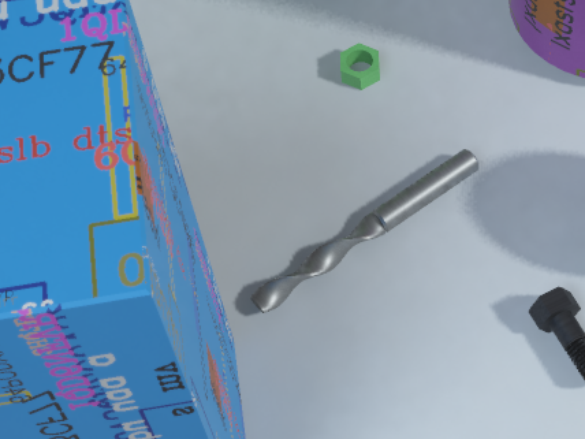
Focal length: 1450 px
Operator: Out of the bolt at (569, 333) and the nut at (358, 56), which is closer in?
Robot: the bolt
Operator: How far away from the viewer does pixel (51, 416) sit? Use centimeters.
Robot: ~29.5 cm
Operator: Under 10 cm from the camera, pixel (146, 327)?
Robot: nope
